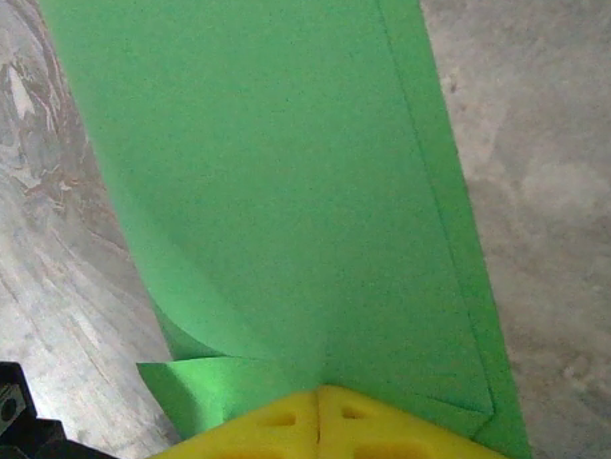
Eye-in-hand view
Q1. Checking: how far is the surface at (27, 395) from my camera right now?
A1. 6.2 inches

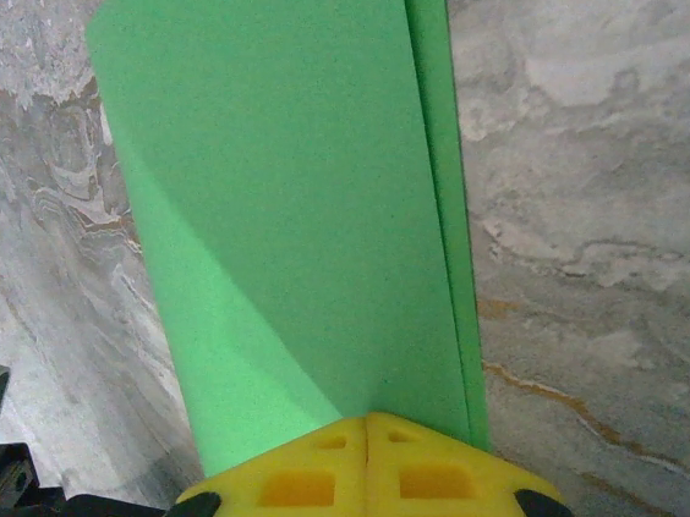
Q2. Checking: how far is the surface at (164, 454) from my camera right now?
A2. 6.9 inches

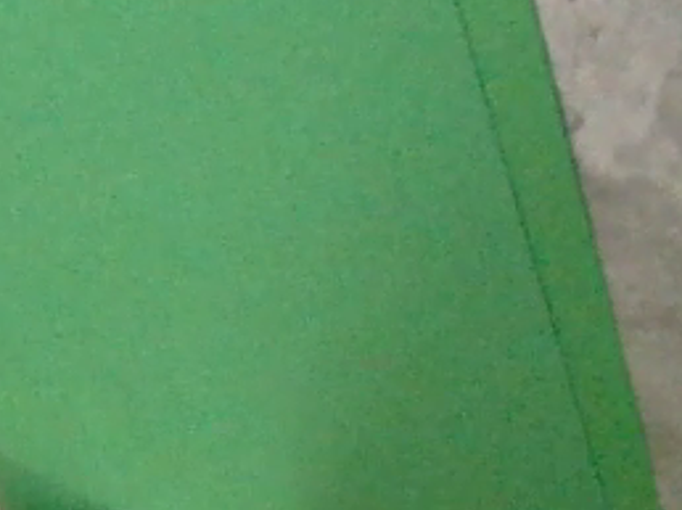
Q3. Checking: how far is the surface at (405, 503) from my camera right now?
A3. 3.1 inches

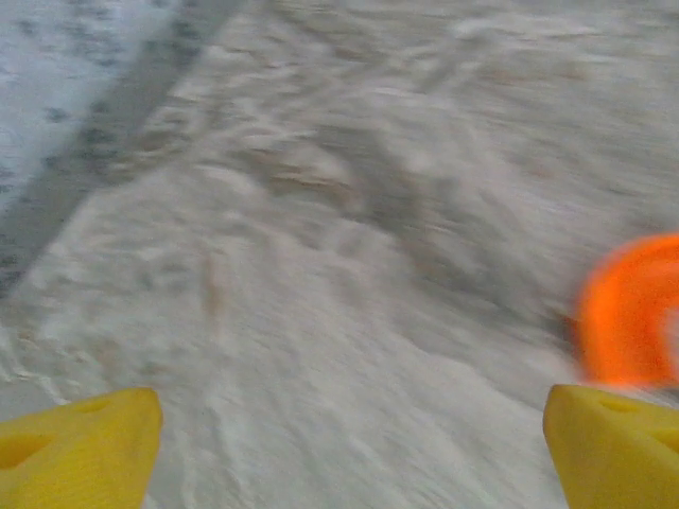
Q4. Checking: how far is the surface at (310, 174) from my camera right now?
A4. 9.9 inches

